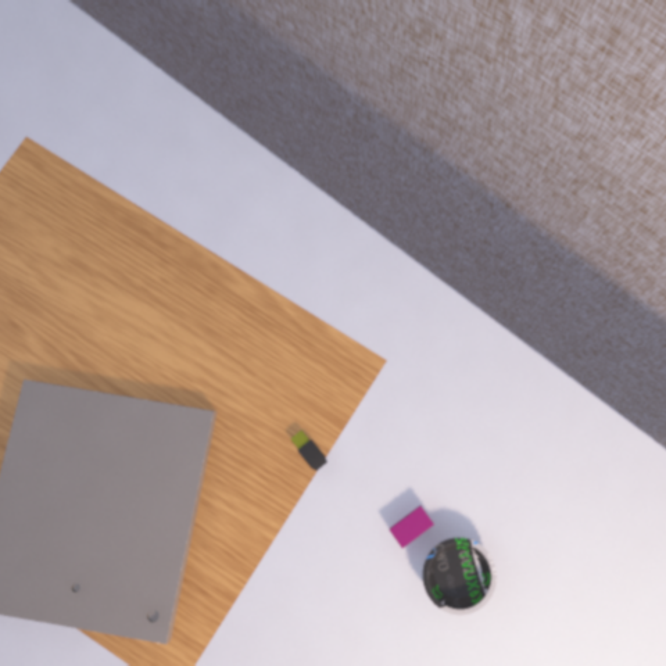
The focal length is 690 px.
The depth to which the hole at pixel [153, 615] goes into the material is 0.3 cm.
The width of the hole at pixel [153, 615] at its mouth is 1.0 cm.
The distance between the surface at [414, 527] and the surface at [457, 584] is 6.1 cm.
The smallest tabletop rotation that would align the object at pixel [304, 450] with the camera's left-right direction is 51 degrees.
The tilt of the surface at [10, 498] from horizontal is 0 degrees.
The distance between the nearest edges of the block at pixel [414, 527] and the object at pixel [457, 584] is 1.4 cm.
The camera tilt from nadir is 10 degrees.
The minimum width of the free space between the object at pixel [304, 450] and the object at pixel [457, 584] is 11.7 cm.
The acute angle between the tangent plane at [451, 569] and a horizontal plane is 0 degrees.
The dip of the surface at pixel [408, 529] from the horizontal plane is 1 degree.
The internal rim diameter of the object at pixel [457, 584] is 5.4 cm.
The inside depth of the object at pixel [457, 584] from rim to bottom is 1.4 cm.
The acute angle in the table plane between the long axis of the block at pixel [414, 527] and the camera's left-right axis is 35 degrees.
